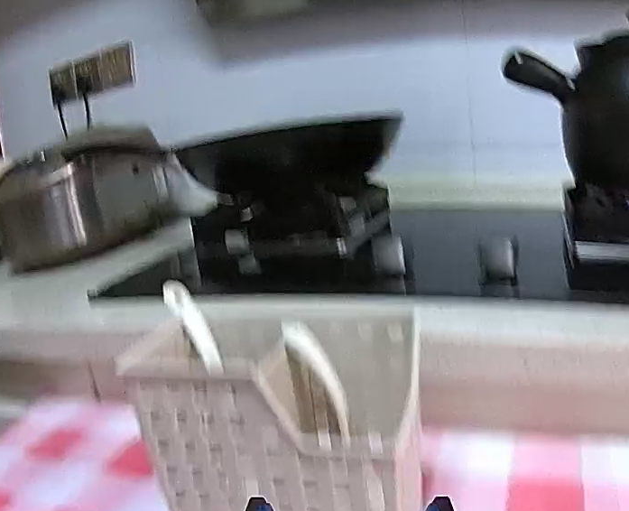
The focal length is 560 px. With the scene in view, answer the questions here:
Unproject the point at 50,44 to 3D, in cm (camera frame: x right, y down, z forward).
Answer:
(-63.2, -54.4, 118.8)

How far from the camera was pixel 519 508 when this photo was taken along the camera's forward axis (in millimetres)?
328

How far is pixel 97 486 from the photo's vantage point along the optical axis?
0.414 metres

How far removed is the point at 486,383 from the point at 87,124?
1113 mm

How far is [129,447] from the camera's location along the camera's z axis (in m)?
0.473

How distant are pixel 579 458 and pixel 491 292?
0.524 feet

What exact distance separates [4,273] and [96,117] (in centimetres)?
42.5

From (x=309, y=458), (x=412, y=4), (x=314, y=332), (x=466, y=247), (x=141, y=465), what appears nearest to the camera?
(x=309, y=458)

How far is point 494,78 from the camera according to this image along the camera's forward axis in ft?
2.905

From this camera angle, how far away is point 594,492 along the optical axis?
0.328m

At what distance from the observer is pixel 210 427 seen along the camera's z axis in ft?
0.892

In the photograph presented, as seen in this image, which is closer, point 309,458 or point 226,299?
point 309,458

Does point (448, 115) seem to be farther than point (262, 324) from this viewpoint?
Yes

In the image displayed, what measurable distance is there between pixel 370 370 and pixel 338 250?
34.1cm

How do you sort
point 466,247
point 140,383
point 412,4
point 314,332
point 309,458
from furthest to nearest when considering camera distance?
point 412,4 > point 466,247 > point 314,332 > point 140,383 > point 309,458

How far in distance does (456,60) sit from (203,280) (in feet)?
1.937

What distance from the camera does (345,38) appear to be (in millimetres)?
959

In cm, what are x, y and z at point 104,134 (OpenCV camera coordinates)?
(-37.1, -23.0, 93.5)

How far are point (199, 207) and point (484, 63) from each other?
0.624m

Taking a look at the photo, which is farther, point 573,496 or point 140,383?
point 573,496

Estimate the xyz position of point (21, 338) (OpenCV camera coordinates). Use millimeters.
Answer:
(-338, 79, 574)

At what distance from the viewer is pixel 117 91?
1150 millimetres

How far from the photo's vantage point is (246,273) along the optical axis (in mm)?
615
